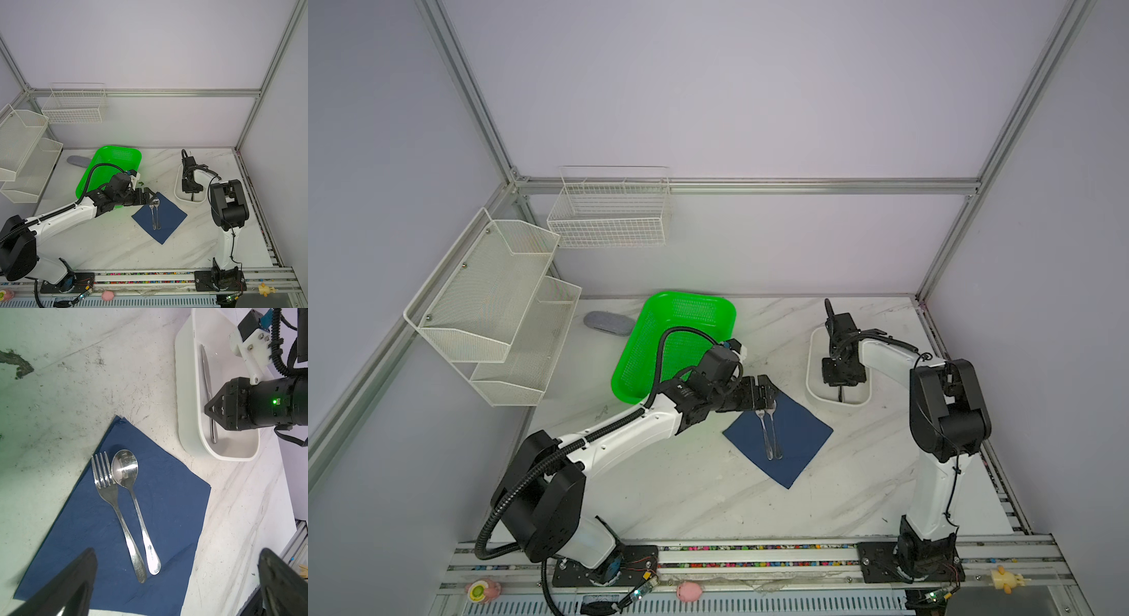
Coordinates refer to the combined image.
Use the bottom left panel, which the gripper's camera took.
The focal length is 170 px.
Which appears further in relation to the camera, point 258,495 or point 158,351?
point 258,495

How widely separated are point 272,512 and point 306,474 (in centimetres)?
20.4

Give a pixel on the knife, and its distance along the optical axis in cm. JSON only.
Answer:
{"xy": [205, 369], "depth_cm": 33.9}

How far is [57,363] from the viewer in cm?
21.8

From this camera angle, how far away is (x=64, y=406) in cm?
21.6

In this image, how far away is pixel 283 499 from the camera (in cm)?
46.2

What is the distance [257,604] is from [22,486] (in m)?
0.459

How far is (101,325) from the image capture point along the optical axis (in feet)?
0.815

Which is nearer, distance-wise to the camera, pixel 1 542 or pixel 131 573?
pixel 1 542

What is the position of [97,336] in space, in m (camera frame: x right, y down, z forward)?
(-0.073, -0.157, 0.244)

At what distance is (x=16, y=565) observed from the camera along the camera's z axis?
184 mm

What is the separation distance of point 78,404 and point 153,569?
0.222 m

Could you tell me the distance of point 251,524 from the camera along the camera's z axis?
37.0 cm

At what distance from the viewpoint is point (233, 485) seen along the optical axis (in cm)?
35.3

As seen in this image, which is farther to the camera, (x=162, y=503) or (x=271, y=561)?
(x=162, y=503)

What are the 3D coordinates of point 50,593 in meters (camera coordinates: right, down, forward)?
(-0.038, 0.046, 0.073)

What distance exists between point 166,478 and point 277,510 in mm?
378

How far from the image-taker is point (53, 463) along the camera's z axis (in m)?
0.206
